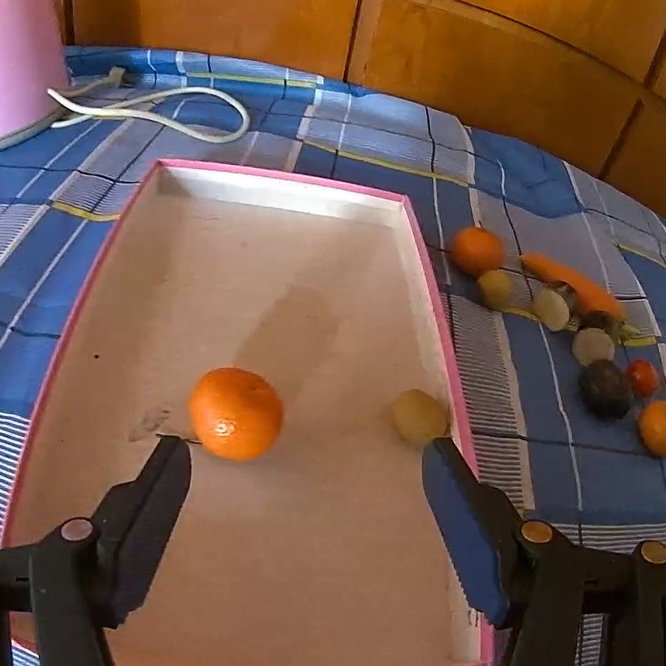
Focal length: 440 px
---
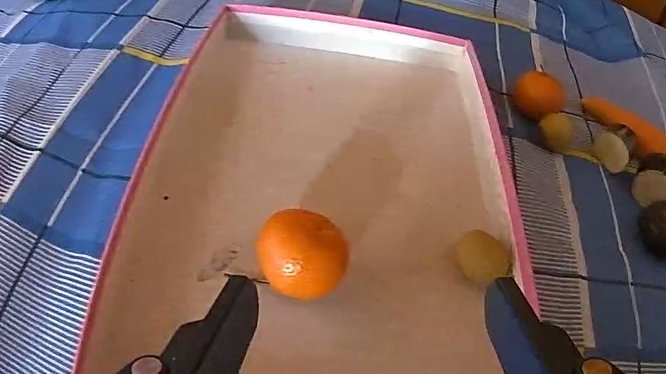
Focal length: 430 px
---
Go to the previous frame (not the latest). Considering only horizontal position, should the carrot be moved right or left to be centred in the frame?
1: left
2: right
1
